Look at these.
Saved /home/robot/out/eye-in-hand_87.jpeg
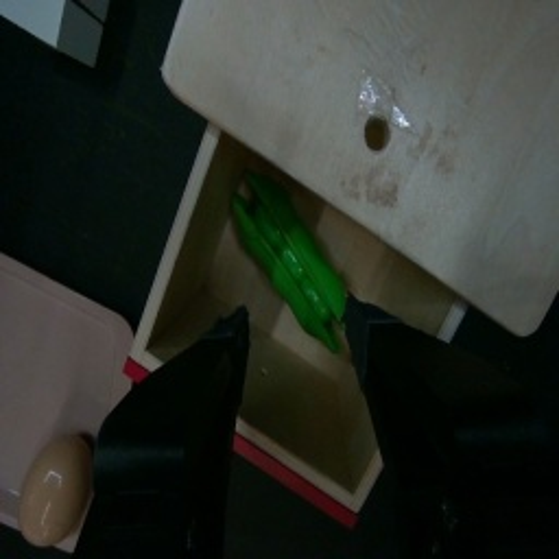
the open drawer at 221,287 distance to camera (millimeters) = 237
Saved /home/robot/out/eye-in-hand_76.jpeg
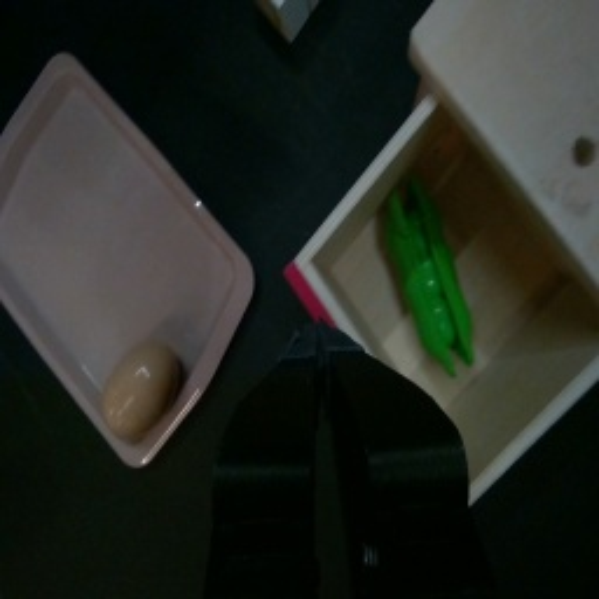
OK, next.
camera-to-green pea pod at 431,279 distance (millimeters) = 230
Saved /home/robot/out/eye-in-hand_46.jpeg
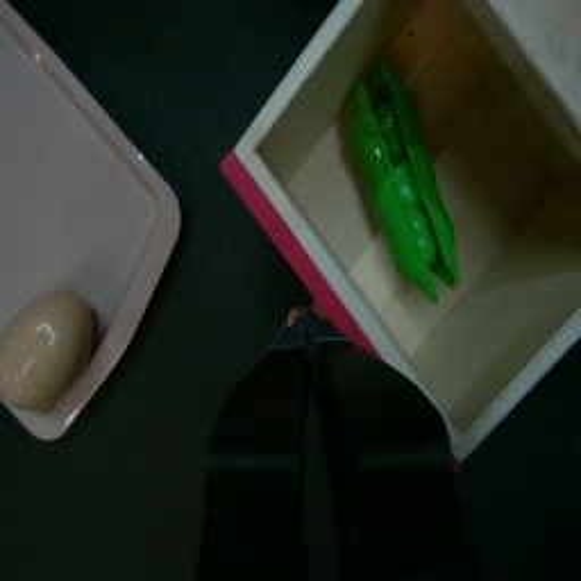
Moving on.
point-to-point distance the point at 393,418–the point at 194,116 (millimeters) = 205
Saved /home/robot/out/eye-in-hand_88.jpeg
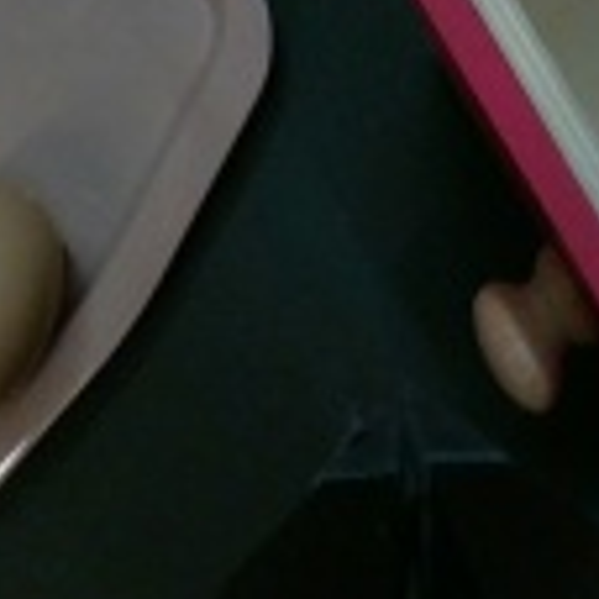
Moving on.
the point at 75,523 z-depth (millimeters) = 259
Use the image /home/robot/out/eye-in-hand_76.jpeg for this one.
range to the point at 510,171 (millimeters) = 153
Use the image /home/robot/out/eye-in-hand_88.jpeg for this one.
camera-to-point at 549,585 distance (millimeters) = 85
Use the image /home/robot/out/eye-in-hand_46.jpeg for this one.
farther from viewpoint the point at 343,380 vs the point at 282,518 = point at 343,380
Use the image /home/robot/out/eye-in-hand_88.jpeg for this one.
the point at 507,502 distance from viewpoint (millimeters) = 102
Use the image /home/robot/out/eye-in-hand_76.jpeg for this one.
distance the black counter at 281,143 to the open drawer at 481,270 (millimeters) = 163
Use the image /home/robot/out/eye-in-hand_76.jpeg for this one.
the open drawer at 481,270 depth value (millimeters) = 253
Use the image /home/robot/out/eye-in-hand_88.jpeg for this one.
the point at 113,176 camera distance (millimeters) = 255
